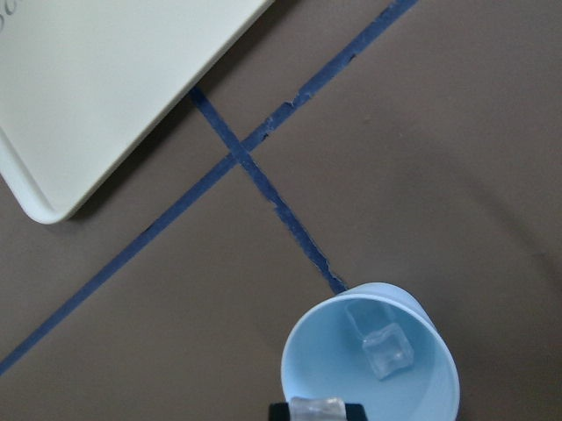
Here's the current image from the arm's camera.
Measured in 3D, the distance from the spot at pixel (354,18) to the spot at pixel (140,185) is 19.3 centimetres.
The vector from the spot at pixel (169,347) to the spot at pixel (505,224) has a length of 24.5 centimetres.
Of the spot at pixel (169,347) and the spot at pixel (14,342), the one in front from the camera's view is the spot at pixel (169,347).
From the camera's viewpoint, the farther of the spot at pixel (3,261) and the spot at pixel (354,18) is the spot at pixel (3,261).
